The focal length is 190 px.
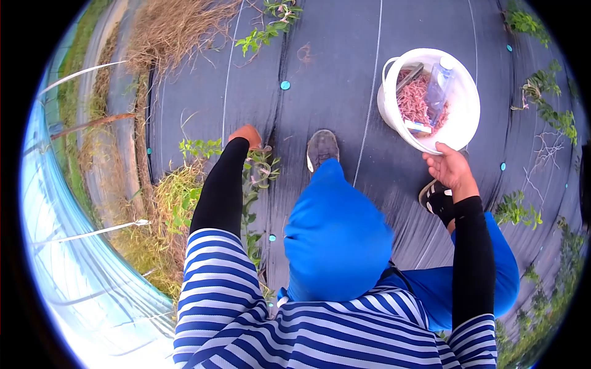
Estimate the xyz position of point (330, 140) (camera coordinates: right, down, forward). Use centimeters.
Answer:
(7.0, -14.5, 56.8)

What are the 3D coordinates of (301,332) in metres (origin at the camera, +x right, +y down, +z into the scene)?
(-0.007, 0.165, 0.170)

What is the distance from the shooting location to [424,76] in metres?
0.40

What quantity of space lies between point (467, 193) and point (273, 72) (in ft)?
2.06

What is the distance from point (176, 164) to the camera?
0.67 meters

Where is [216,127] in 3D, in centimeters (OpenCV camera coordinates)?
(-33.4, -22.1, 60.7)

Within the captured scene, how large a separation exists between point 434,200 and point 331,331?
538mm

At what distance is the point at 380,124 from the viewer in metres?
0.56

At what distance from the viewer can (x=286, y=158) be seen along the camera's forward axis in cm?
63.0

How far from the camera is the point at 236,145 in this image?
397mm

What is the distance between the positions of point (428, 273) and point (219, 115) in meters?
0.80

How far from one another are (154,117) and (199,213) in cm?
76.3

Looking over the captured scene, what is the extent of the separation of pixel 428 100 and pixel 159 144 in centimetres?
105.5

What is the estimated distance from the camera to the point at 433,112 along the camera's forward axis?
0.40 meters

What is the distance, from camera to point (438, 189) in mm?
506

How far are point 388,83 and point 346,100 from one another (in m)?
0.23

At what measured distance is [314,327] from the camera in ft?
0.57

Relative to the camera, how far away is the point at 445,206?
0.47 meters
